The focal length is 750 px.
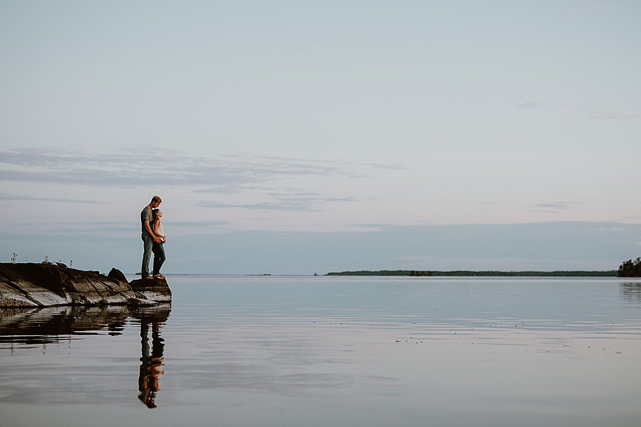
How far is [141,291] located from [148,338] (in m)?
18.1

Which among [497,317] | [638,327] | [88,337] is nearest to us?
[88,337]

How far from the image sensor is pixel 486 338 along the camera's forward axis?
16.7 metres

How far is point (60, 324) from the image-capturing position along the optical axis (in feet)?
64.1

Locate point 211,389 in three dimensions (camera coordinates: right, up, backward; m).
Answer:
(-1.32, -2.12, -9.05)

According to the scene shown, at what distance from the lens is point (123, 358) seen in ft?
39.5

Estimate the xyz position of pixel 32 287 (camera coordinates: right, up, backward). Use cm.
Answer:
(-1133, -293, -2955)

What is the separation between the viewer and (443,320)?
23.2 m

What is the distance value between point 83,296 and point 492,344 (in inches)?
806

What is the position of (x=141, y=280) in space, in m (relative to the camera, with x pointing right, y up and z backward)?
(-8.08, -3.03, -34.00)

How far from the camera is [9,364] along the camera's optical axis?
36.5 ft

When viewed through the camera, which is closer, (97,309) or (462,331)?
(462,331)

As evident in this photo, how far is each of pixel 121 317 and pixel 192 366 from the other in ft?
42.9

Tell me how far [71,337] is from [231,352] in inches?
173

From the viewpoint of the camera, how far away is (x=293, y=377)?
10203mm

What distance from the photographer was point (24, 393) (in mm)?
8586

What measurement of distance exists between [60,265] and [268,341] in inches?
736

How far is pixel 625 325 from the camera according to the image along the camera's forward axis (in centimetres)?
2075

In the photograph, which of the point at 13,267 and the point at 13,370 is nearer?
the point at 13,370

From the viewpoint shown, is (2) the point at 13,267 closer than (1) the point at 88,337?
No

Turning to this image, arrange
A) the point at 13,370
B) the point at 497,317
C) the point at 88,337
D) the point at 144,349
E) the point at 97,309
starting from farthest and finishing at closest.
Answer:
the point at 97,309, the point at 497,317, the point at 88,337, the point at 144,349, the point at 13,370

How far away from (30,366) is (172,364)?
79.3 inches

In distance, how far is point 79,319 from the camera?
22.1 meters
